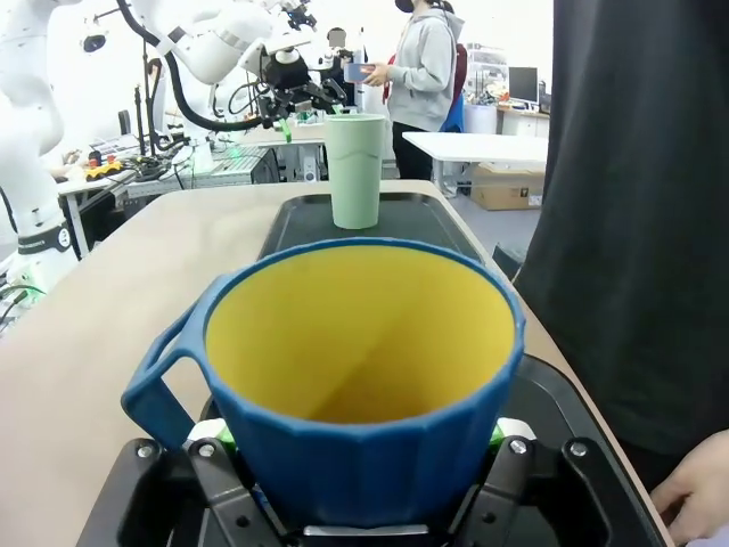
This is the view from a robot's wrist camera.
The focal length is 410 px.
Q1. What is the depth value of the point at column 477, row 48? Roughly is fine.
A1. The point at column 477, row 48 sits about 4.00 m away.

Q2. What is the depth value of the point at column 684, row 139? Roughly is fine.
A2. The point at column 684, row 139 sits about 0.20 m away.

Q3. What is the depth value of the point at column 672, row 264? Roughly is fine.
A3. The point at column 672, row 264 sits about 0.23 m away.

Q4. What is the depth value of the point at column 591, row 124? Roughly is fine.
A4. The point at column 591, row 124 sits about 0.28 m away.

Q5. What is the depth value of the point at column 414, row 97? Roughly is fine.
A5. The point at column 414, row 97 sits about 2.00 m away.

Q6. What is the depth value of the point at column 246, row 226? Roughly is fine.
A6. The point at column 246, row 226 sits about 0.63 m away.

